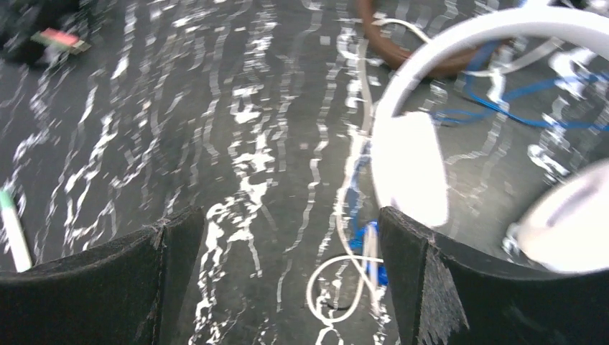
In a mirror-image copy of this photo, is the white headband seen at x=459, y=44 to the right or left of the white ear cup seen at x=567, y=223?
right
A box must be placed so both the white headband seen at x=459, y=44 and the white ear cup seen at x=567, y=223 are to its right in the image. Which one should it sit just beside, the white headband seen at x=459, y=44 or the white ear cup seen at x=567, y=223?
the white headband
